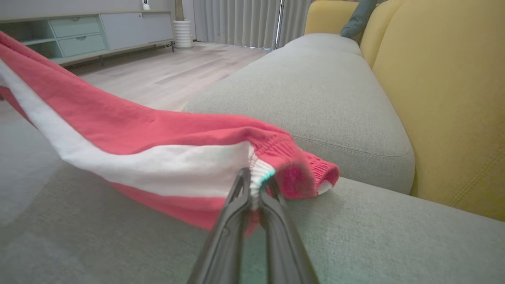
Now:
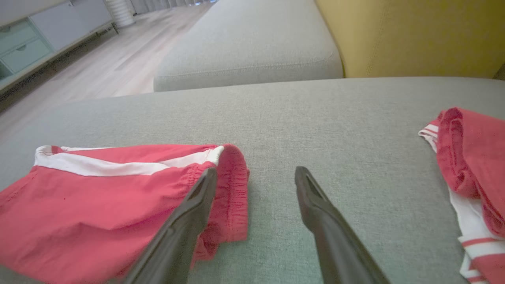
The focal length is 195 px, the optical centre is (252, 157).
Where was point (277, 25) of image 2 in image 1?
[339, 94]
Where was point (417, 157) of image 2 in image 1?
out of view
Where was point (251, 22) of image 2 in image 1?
[309, 82]
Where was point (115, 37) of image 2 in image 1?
[169, 54]
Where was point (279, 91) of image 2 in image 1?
[352, 210]
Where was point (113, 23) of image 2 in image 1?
[172, 41]
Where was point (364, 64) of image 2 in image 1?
[459, 183]
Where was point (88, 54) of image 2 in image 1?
[139, 61]
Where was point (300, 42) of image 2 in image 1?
[368, 123]
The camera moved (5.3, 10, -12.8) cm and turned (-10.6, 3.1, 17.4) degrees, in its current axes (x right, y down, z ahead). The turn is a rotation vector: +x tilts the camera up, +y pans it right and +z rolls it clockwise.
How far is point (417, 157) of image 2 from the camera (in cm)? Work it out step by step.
Same point in image 1: out of view, so can't triangulate
Estimated depth ~ 20.2 cm
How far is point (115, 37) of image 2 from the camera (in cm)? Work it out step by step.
Same point in image 1: (169, 54)
Lens distortion: small
Without the rotation = (169, 54) rotated by (10.6, -3.1, -17.4) degrees = (109, 36)
Parallax in x = 109 - 115 = -6 px, too small to triangulate
Estimated depth ~ 239.4 cm
